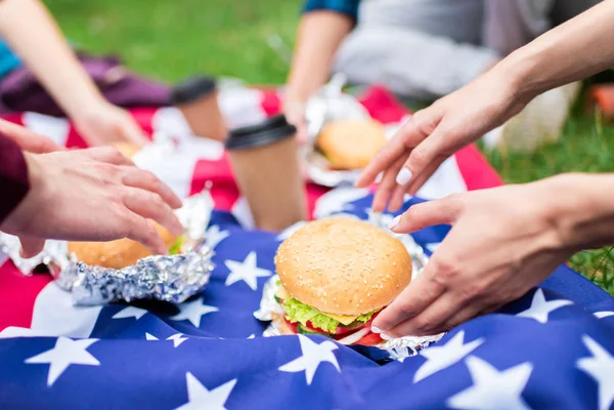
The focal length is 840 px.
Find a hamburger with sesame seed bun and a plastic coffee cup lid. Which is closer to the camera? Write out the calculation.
Hamburger with sesame seed bun: at (339, 279), depth ~ 76.4 cm
Plastic coffee cup lid: at (261, 133), depth ~ 95.5 cm
Compare the depths: 76.4 < 95.5
Answer: hamburger with sesame seed bun
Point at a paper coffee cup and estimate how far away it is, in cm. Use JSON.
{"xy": [269, 172], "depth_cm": 97.4}
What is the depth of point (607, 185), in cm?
63.1
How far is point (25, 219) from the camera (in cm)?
65.9
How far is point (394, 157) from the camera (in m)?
0.837
